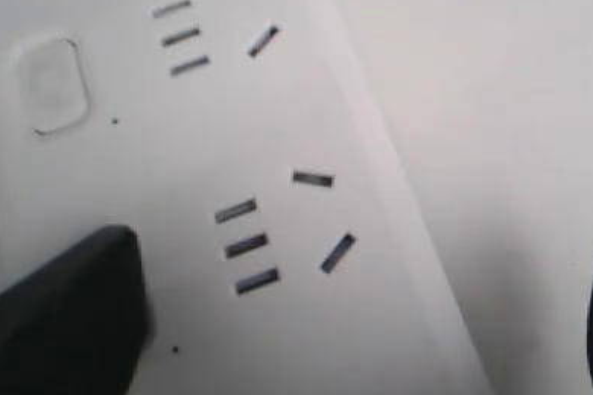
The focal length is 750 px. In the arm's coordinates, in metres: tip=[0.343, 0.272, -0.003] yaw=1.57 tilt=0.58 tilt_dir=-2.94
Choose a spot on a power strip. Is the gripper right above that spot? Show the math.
Power strip: at (169, 90)
Where the gripper would land: (368, 329)
Gap right in the picture ~ -0.034 m
Gap up in the picture ~ 0.038 m
Picture right, in the arm's axes = (cos(yaw), sin(yaw)) = (cos(1.57), sin(1.57)) = (0.001, 1.000)
Picture up, in the arm's axes = (-sin(yaw), cos(yaw)) = (-1.000, 0.001)
Move = gap right * picture right + gap up * picture up = -0.034 * (0.001, 1.000) + 0.038 * (-1.000, 0.001) = (-0.038, -0.034) m
Target = tip + move = (0.343, 0.272) + (-0.038, -0.034) = (0.305, 0.238) m
Length of the move = sqrt((-0.038)**2 + (-0.034)**2) = 0.051 m
Lined up (within 0.02 m)? 0.051 >= 0.02, so no
